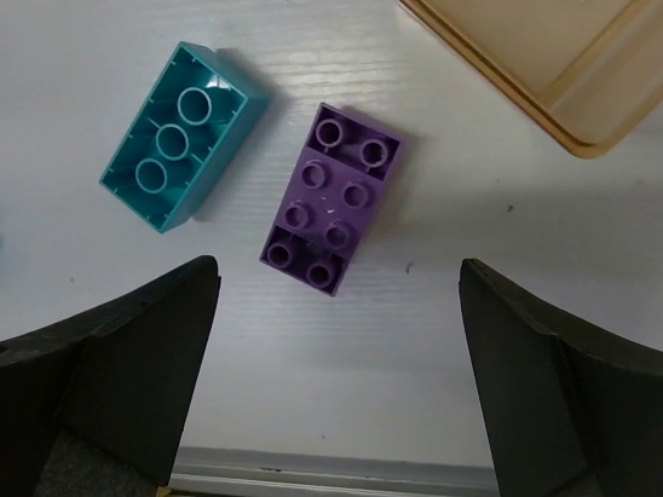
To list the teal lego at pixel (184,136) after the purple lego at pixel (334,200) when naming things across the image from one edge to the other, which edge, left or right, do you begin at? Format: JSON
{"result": "right"}

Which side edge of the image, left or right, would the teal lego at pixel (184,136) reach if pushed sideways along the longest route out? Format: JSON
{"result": "right"}

